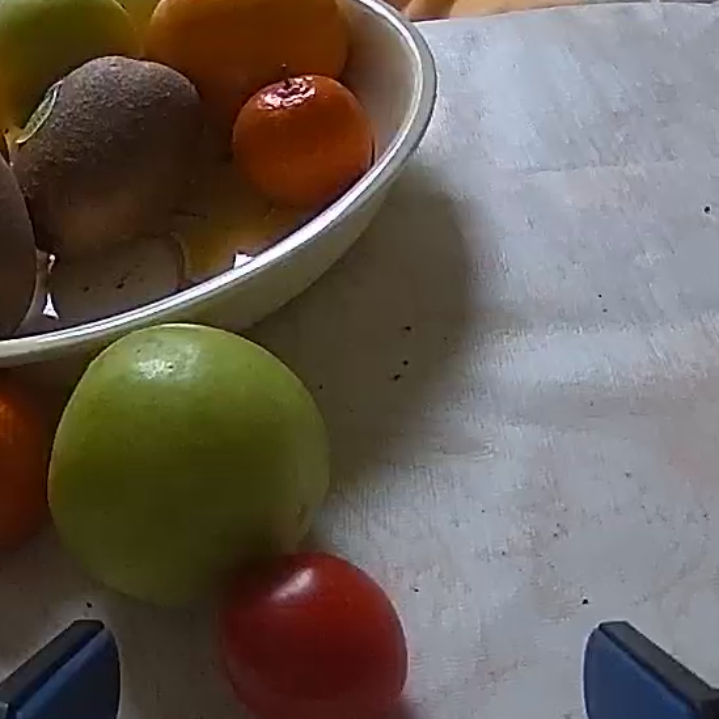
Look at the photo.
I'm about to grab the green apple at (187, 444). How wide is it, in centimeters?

Just about 5cm.

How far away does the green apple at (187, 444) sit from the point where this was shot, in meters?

About 0.17m from the camera.

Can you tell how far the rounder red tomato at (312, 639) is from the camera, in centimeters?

I'd estimate 16cm.

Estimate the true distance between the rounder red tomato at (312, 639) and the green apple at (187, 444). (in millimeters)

approx 40mm

